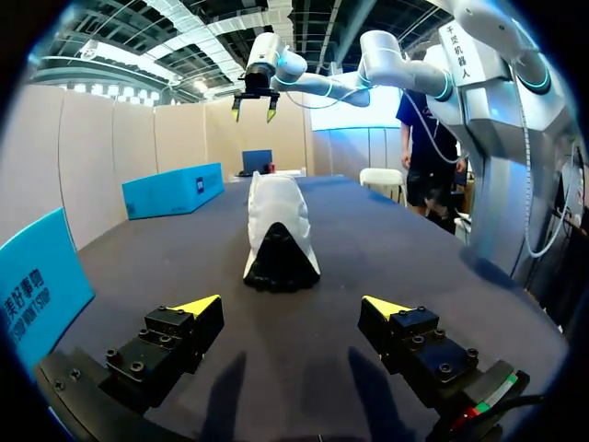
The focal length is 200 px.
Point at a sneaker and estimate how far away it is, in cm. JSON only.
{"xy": [277, 231], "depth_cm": 18.4}
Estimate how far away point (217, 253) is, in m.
0.30
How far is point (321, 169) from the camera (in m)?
2.38
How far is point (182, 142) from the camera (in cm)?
229.0
